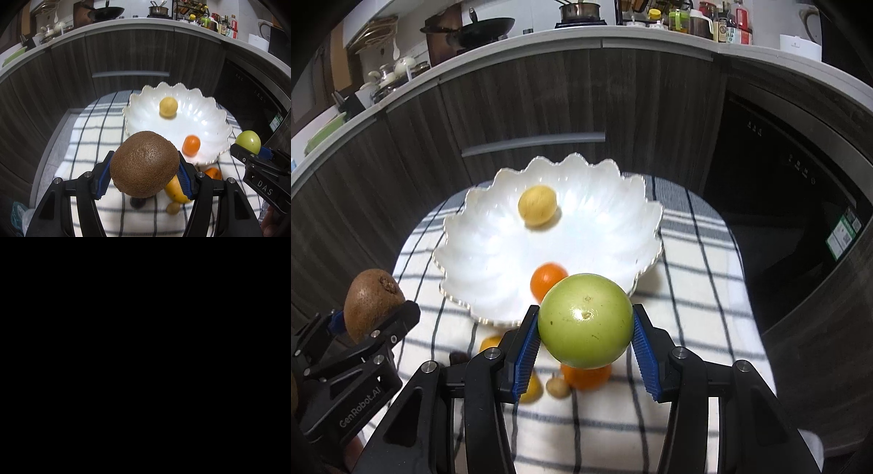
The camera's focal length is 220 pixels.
Operator: depth of the green apple at <586, 321>
[m] Just the number.
Robot: 0.088
Operator: Kindly provide the distance between the green apple at <586, 321> and pixel <519, 415>. [m] Just the number.
Robot: 0.171
Operator: Do you think pixel <469, 351> or pixel <491, 236> is closer to the camera?
Robot: pixel <469, 351>
Operator: camera to pixel <575, 220> distance pls
[m] Just the number.
Robot: 0.334
Operator: How far away from the viewer does pixel <539, 396> sit? [m] Just the number.
Robot: 0.186
Operator: I want to know how far pixel <575, 220> is from pixel <640, 405>. [m] Just the number.
Robot: 0.260
